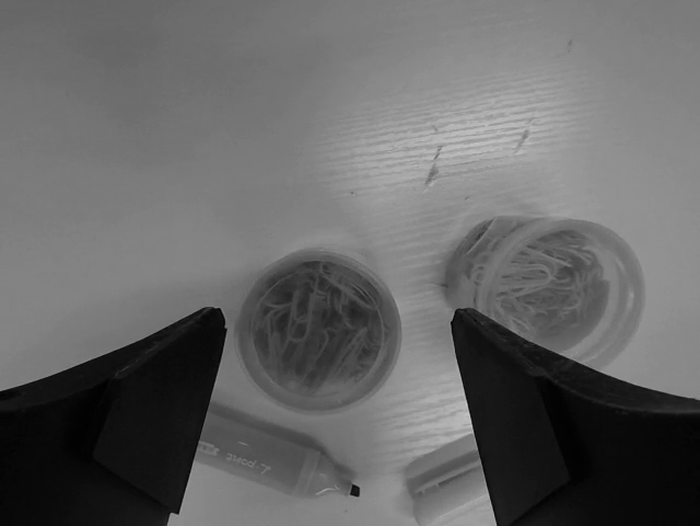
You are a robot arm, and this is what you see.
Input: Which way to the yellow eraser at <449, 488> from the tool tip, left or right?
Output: Right.
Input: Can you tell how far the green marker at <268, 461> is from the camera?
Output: 0.192 metres.
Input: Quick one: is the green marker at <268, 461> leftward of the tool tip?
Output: Yes.
